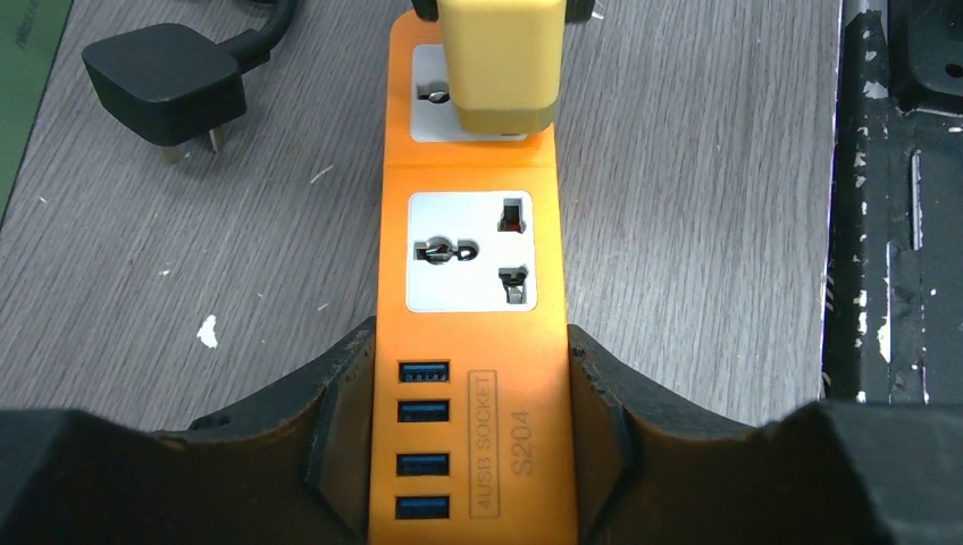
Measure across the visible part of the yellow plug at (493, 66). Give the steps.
Physical span: about 2.6 cm
Opposite edges: (446, 66), (560, 66)
Apparent span = 560 - 446 = 114 px
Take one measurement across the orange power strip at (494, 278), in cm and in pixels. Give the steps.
Physical span: about 4.7 cm
Opposite edges: (379, 278), (562, 278)
Apparent span = 562 - 379 = 183 px
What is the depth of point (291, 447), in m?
0.072
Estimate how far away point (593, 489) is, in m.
0.103
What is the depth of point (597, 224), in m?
0.167
